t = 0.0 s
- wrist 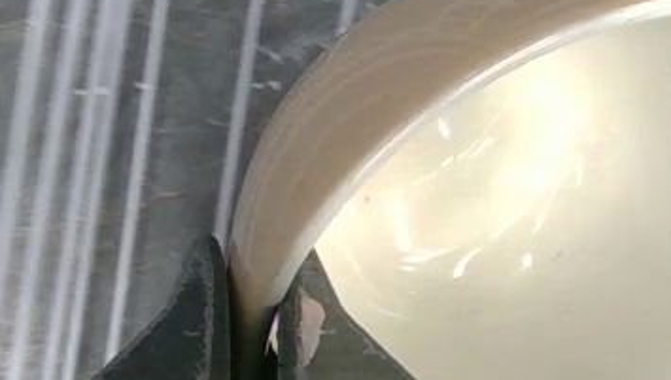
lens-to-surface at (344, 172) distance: 10.4 centimeters
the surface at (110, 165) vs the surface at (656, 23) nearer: The surface at (656, 23)
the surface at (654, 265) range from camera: 17.8 centimeters
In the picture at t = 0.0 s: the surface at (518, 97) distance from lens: 17.8 centimeters
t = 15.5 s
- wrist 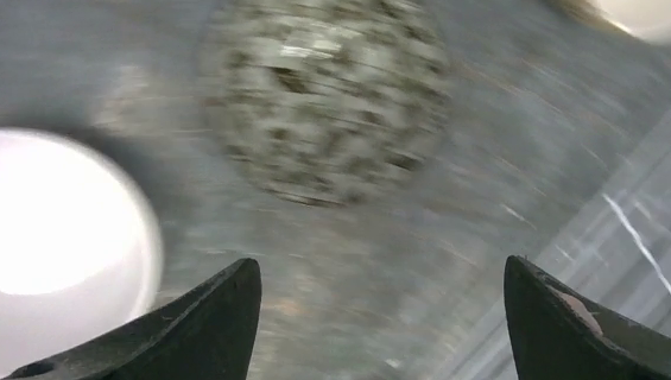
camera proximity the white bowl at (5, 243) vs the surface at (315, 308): The white bowl at (5, 243)
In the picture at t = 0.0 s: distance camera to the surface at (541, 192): 18.7 centimeters
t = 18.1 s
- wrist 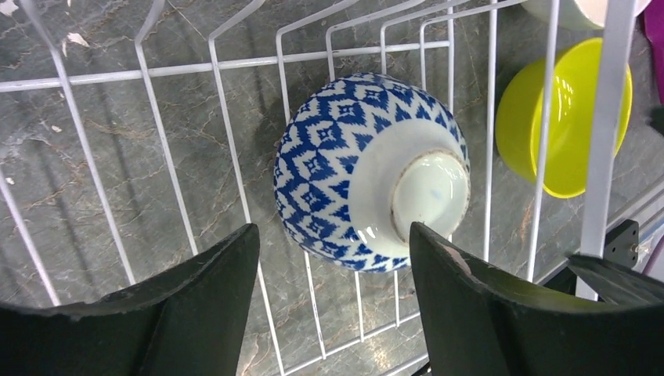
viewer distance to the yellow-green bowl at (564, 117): 28.3 centimeters
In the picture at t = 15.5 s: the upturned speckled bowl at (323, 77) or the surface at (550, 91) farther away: The surface at (550, 91)
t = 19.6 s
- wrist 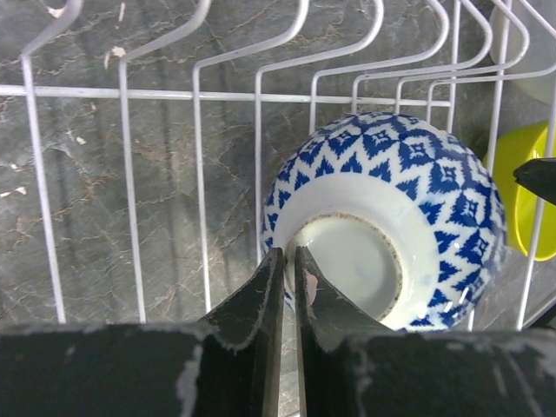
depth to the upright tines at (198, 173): 19.5 centimeters
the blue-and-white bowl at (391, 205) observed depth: 13.3 centimeters
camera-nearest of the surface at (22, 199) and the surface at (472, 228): The surface at (472, 228)
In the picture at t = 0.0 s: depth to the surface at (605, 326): 18.1 centimeters
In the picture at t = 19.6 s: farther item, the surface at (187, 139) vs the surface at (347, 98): The surface at (347, 98)
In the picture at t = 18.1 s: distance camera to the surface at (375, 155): 14.7 centimeters
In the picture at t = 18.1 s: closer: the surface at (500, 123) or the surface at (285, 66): The surface at (285, 66)
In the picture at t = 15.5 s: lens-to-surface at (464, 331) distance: 35.1 centimeters
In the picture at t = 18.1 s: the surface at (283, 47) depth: 19.1 centimeters
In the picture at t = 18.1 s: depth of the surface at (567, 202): 34.6 centimeters
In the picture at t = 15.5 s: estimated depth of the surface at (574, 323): 9.0 centimeters
